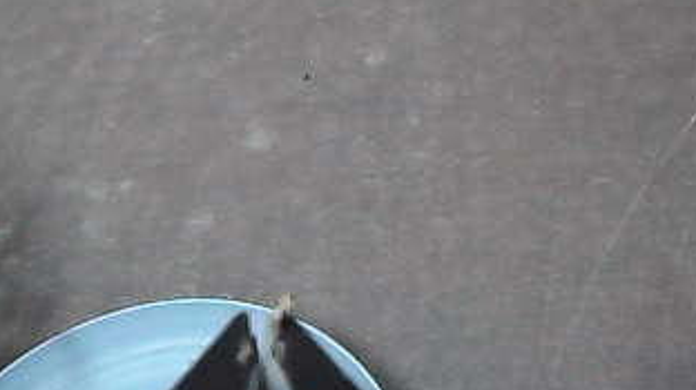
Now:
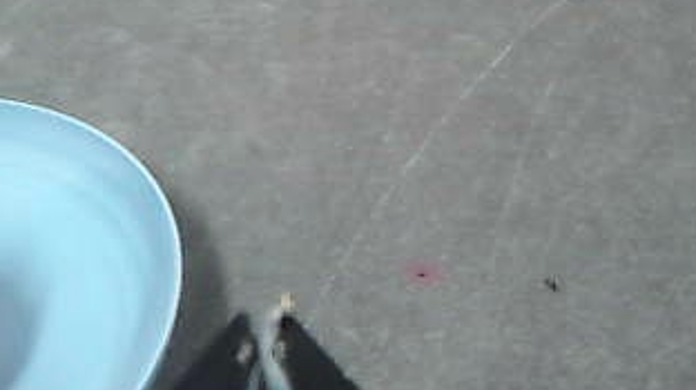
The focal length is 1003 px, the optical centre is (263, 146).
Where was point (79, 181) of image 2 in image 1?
hidden
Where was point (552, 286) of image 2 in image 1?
out of view
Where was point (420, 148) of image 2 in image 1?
[579, 306]
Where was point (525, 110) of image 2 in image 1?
[665, 259]
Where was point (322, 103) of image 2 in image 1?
[487, 262]
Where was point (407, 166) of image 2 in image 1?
[570, 325]
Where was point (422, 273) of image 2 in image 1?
out of view
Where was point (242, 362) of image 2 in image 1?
on the gripper
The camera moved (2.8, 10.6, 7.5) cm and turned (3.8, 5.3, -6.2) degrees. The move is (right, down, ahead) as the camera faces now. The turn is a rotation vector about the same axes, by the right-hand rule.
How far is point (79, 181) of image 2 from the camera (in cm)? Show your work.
In image 1: hidden, so can't triangulate
Estimated depth ≈ 32.8 cm
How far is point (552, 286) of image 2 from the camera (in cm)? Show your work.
In image 1: out of view, so can't triangulate
Estimated depth ≈ 29.2 cm
